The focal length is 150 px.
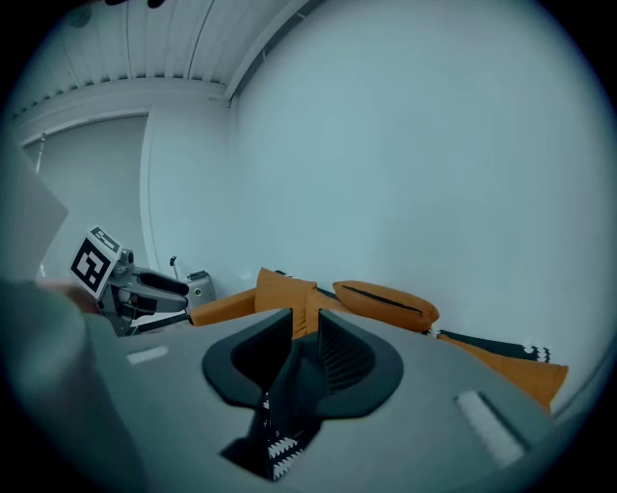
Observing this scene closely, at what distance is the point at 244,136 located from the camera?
4.120 ft

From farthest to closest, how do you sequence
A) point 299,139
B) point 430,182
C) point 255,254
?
point 255,254, point 299,139, point 430,182

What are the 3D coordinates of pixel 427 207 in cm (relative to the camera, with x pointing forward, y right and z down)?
(38.4, 38.0, -11.5)

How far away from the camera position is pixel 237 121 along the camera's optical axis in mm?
1373

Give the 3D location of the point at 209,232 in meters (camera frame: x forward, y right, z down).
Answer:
(1.495, -1.144, -0.126)

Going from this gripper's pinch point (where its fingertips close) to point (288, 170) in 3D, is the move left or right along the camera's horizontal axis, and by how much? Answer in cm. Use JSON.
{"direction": "left", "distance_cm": 11.7}

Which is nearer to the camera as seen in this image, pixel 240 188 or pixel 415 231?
pixel 415 231

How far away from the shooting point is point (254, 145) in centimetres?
112.3

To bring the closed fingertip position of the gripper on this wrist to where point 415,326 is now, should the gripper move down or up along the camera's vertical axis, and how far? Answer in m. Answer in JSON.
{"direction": "down", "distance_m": 0.203}

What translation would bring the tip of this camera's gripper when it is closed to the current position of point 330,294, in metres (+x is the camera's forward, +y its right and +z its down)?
(0.607, 0.116, 0.206)

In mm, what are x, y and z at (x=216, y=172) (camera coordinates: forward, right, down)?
(1473, -1103, -846)

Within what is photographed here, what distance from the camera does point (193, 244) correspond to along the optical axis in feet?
4.52

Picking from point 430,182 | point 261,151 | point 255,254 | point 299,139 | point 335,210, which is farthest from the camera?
point 255,254

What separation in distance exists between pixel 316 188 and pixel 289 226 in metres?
0.31

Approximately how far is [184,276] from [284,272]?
1.25 metres

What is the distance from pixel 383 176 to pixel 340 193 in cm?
19.6

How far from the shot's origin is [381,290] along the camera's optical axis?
0.46m

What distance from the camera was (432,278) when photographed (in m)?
0.39

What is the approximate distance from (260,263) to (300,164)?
0.92 metres

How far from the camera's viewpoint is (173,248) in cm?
123.6

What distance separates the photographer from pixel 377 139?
17.75 inches

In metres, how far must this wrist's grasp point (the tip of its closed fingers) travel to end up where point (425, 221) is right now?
0.50

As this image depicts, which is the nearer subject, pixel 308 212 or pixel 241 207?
pixel 308 212

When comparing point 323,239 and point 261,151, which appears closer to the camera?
point 323,239

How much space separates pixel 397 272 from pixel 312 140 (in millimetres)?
739

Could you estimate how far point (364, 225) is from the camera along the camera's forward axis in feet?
1.84

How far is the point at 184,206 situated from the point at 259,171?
998 mm
